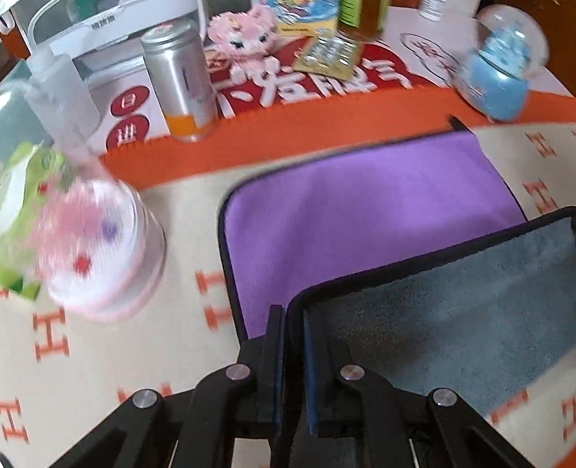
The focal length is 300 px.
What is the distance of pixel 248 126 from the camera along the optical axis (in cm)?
28.4

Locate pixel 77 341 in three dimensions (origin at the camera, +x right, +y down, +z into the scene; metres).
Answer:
(-0.173, 0.087, 0.189)

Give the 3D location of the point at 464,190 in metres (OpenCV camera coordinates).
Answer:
(0.165, -0.041, 0.244)

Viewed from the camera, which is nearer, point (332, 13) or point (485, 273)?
point (485, 273)

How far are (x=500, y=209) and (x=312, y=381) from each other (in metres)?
0.263

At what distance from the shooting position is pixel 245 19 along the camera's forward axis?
10.46 inches

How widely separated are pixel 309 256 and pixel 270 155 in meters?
0.105

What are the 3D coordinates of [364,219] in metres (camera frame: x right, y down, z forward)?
(0.060, -0.011, 0.230)

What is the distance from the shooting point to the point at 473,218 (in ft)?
0.763

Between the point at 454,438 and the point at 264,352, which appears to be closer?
the point at 454,438

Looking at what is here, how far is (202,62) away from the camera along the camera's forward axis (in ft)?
0.726

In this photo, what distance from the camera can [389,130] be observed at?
28.3cm

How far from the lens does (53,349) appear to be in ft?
0.601

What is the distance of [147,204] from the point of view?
0.799ft

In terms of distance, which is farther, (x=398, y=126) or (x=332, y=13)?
(x=332, y=13)

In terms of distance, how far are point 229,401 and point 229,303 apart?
0.141m

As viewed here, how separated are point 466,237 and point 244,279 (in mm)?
187

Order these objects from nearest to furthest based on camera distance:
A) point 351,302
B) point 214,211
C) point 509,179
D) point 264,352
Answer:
point 264,352, point 351,302, point 214,211, point 509,179

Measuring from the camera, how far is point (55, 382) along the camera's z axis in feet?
0.560

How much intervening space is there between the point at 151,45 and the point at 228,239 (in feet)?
0.562

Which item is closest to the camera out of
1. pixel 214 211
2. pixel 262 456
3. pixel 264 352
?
pixel 264 352

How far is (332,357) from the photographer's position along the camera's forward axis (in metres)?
0.089

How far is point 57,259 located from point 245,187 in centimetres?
15.7
